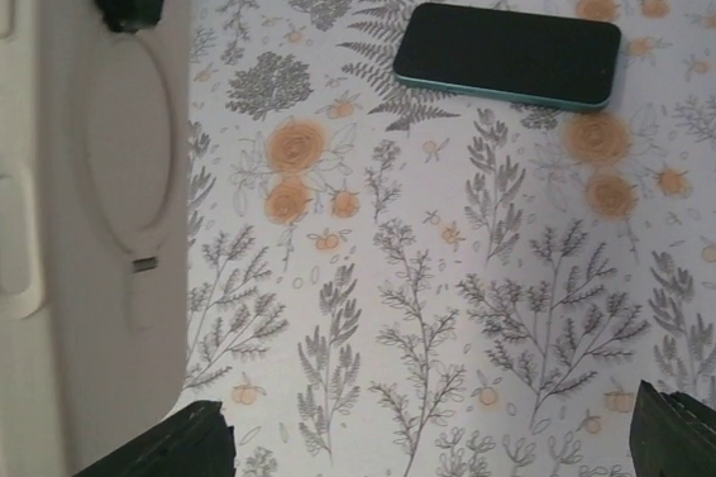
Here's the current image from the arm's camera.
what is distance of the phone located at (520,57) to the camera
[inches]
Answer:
About 14.3 in from the camera.
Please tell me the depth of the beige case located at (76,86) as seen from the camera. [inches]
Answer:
About 3.8 in from the camera.
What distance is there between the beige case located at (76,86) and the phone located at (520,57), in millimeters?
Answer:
Estimated: 309 mm.
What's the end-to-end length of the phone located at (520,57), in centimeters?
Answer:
around 14.5 cm
